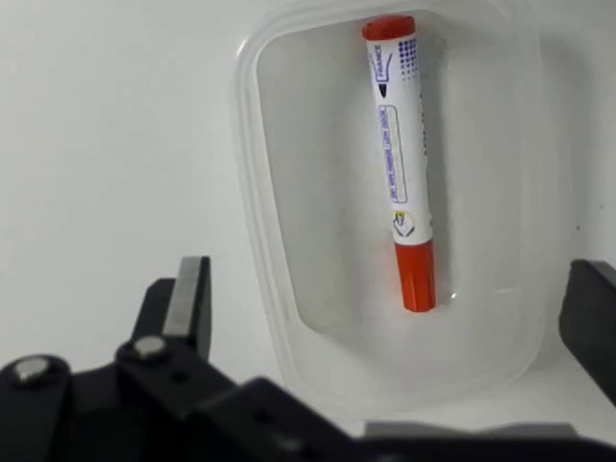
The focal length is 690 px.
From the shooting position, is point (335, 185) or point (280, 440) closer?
point (280, 440)

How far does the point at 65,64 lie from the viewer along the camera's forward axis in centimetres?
26.5

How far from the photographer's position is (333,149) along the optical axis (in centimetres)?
29.8

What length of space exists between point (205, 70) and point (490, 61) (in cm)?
12.0

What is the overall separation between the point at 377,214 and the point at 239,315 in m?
0.08

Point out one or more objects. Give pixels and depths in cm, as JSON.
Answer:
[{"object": "marker", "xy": [403, 146], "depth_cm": 28.2}, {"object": "container", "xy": [314, 184], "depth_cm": 30.2}]

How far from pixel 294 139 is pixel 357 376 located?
0.12 m

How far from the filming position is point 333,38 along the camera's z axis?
28.0 centimetres

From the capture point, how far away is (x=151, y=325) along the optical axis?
128 mm

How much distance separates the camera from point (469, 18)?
0.943ft

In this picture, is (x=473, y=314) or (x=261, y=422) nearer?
(x=261, y=422)

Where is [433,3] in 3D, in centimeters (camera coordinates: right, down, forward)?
(5.1, -9.3, 28.3)

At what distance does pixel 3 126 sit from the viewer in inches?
10.60

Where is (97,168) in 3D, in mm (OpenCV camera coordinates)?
(-87, -26, 282)

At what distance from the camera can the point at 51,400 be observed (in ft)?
0.33

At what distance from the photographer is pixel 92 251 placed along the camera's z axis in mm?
295

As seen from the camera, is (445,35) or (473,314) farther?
(473,314)

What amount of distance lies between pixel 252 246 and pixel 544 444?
0.700 ft
